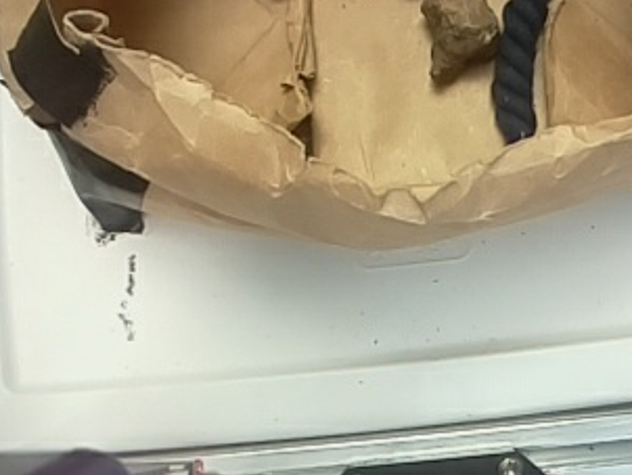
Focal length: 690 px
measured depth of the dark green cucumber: Dark green cucumber not found.
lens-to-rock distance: 0.265 m.
